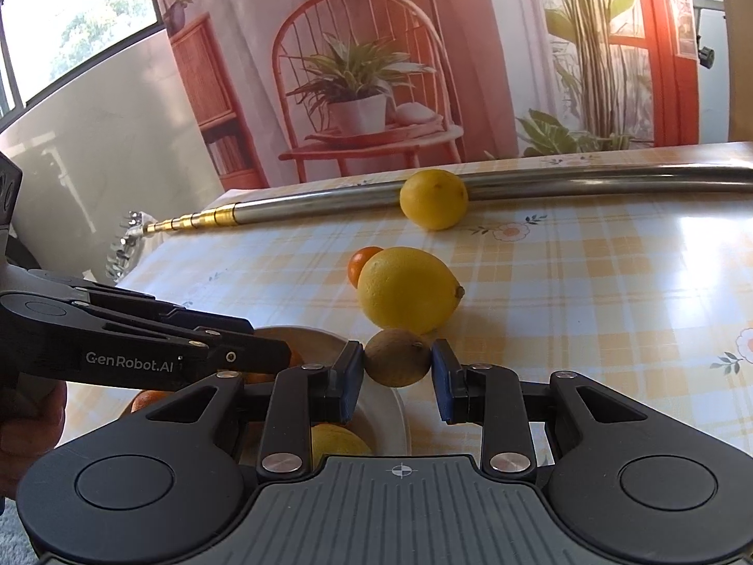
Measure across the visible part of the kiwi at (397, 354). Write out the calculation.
Physical size ~ 2.1 cm
Edge pixels: (395, 387), (400, 329)
Size in the image = sqrt((400 - 395)**2 + (387 - 329)**2) = 58 px
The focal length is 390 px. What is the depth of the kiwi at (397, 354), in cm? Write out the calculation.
Distance from the camera = focal length * physical size / size in the image = 390 * 2.1 / 58 = 14.1 cm
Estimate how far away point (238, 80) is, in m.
0.84
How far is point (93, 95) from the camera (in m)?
0.95
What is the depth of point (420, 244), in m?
0.34
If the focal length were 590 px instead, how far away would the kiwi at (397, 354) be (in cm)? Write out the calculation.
Distance from the camera = focal length * physical size / size in the image = 590 * 2.1 / 58 = 21.4 cm
